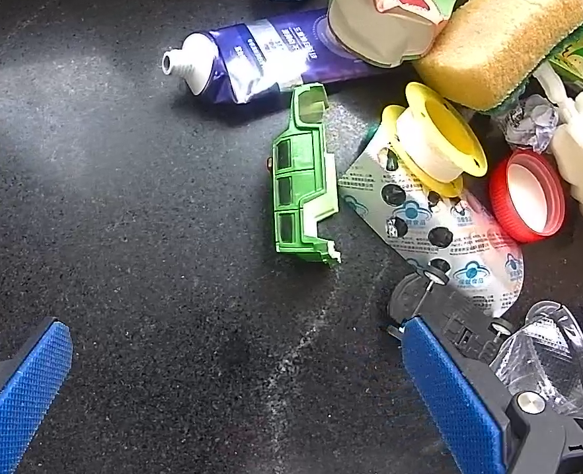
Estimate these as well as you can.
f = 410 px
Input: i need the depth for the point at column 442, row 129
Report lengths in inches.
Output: about 7.1 inches
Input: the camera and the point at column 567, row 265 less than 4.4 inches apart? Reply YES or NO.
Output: NO
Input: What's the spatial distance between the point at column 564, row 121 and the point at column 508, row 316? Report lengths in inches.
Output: about 4.3 inches
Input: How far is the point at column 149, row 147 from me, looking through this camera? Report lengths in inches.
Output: about 7.3 inches
